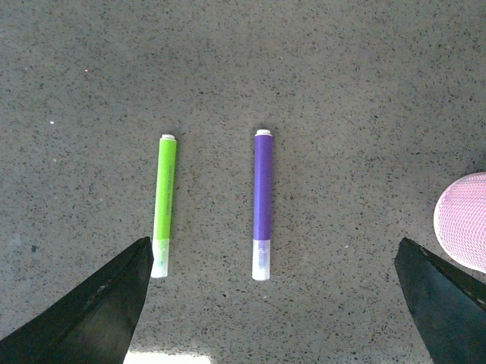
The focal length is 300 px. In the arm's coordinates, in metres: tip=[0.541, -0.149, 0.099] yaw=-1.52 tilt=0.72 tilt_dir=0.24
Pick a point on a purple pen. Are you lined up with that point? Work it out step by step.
Purple pen: pixel (263, 139)
Where the gripper would land if it went straight down: (280, 245)
Error right in the picture ≈ -0.014 m
Error up in the picture ≈ 0.092 m
Picture right, in the arm's axes = (cos(yaw), sin(yaw)) = (cos(-1.52), sin(-1.52)) = (0.051, -0.999)
Picture up, in the arm's axes = (-sin(yaw), cos(yaw)) = (0.999, 0.051)
Move = error right × picture right + error up × picture up = -0.014 × (0.051, -0.999) + 0.092 × (0.999, 0.051) = (0.091, 0.019) m
New position = tip + move = (0.541, -0.149) + (0.091, 0.019) = (0.632, -0.130) m
Distance to move = √(0.091² + 0.019²) = 0.093 m
Lined up (within 0.02 m)? 0.093 ≥ 0.02, so no
